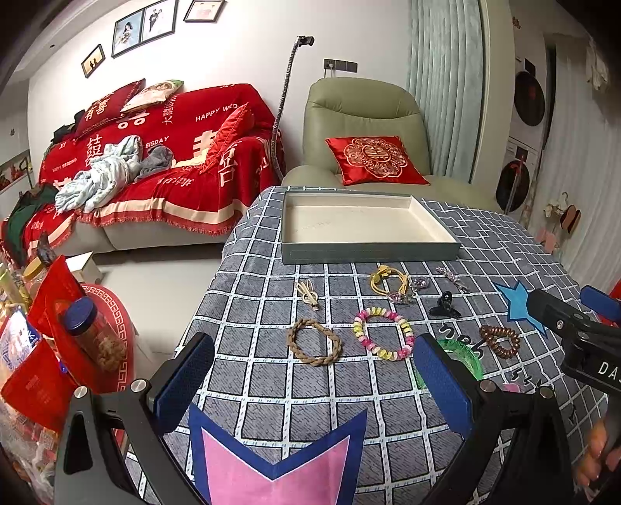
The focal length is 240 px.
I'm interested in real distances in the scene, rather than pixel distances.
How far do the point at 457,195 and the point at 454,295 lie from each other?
826 millimetres

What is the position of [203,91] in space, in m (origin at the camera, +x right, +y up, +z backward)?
(-0.734, 1.165, -1.161)

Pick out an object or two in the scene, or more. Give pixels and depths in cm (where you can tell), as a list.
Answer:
- green bangle (462, 354)
- braided brown bracelet (313, 347)
- pastel bead bracelet (383, 338)
- brown coil hair tie (500, 341)
- empty grey tray (369, 255): 33.5 cm
- red sofa (184, 137): 124.2 cm

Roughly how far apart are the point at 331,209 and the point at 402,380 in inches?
14.50

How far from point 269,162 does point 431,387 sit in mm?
980

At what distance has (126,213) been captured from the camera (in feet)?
2.943

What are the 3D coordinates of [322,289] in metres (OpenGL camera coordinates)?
(0.011, -0.029, -0.298)

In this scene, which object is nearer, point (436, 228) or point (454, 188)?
point (436, 228)

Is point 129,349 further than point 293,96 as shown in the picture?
No

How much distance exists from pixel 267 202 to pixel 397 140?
1.010 metres

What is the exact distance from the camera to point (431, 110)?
119.1cm

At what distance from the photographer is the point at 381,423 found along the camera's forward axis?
0.532 ft

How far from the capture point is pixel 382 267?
324mm

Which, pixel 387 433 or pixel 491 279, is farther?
pixel 491 279

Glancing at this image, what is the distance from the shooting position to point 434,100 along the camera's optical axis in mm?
1120

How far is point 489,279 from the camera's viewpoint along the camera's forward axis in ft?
1.045

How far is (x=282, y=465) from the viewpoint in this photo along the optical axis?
0.135m

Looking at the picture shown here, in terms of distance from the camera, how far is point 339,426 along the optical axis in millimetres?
163
